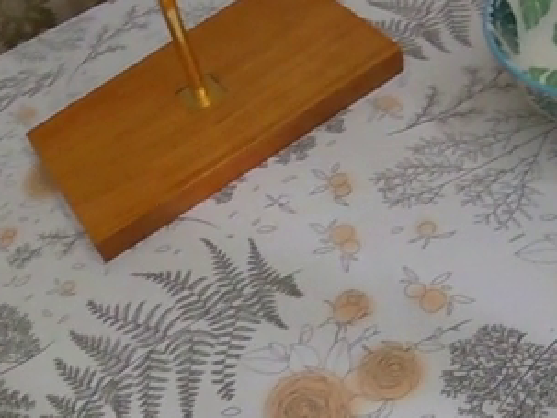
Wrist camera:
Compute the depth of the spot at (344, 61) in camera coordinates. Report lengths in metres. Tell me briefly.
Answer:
0.439 m.
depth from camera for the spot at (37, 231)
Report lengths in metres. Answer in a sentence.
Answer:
I'd say 0.433 m.
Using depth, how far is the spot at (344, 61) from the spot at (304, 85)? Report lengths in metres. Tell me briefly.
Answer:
0.028 m or so.
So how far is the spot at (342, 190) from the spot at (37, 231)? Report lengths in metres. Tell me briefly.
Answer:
Roughly 0.187 m.
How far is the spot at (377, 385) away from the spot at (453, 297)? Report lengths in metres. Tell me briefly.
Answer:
~0.057 m
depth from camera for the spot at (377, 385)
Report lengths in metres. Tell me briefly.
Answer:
Looks like 0.329 m.
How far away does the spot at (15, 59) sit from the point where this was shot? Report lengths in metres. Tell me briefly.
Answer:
Approximately 0.549 m.
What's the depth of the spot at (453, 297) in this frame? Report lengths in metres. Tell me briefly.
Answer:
Roughly 0.349 m from the viewpoint.
